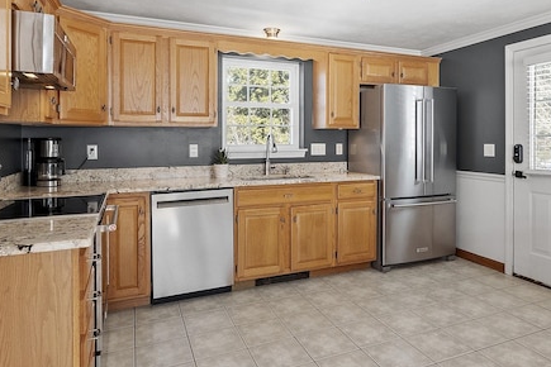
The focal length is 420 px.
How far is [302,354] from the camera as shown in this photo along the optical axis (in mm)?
2497

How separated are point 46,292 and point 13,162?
190 centimetres

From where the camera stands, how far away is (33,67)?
1.93 metres

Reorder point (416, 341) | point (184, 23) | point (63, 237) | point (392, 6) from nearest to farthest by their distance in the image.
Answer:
point (63, 237) < point (416, 341) < point (392, 6) < point (184, 23)

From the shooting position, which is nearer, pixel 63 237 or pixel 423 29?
pixel 63 237

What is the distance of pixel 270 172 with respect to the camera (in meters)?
4.06

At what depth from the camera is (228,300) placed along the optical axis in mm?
3366

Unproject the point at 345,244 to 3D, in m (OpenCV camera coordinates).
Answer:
(0.65, 0.56, 3.84)

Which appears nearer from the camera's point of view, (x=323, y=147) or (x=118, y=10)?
(x=118, y=10)

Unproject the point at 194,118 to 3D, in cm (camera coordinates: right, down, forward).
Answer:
(-67, -55, 357)

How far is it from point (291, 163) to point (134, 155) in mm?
1439

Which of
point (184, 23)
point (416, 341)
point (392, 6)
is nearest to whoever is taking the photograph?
point (416, 341)

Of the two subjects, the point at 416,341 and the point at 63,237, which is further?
the point at 416,341

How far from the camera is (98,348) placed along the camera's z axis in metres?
2.14

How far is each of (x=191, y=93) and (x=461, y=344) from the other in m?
2.71

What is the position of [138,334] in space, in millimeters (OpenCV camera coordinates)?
(-851, 950, 2857)

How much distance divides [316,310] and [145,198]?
1491mm

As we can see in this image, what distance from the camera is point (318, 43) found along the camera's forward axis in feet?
13.7

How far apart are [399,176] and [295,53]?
151cm

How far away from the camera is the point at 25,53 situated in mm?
1918

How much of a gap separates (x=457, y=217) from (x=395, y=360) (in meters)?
2.32

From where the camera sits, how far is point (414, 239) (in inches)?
156

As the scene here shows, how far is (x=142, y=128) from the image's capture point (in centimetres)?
371
